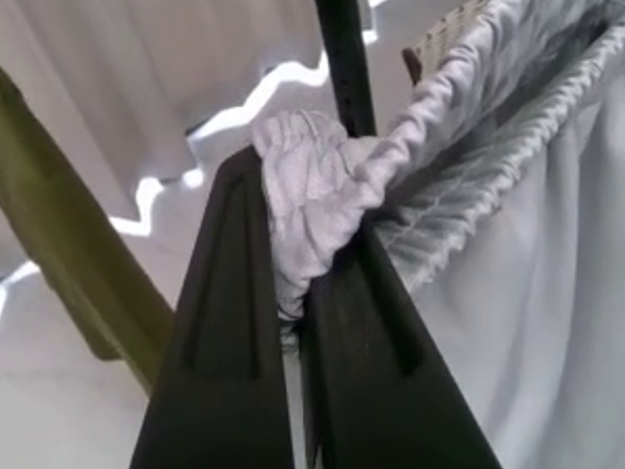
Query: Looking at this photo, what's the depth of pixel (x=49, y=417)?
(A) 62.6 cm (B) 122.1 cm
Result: B
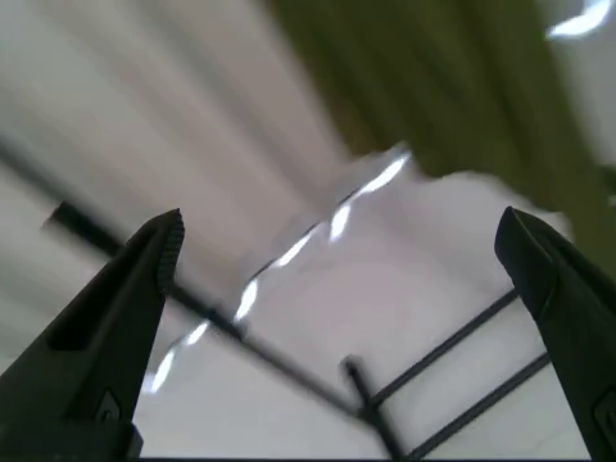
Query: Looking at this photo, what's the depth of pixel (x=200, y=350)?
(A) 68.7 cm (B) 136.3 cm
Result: B
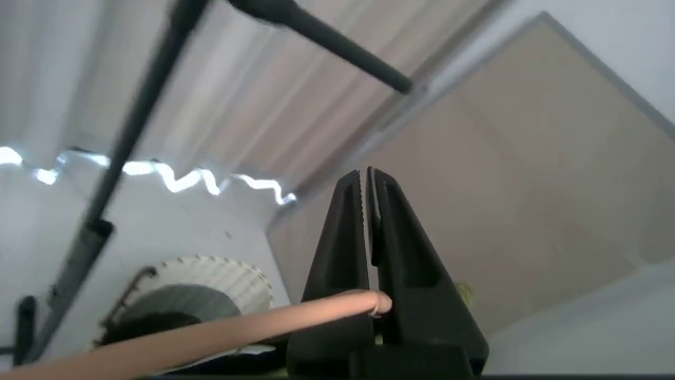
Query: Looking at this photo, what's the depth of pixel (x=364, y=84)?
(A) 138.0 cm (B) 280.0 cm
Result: A
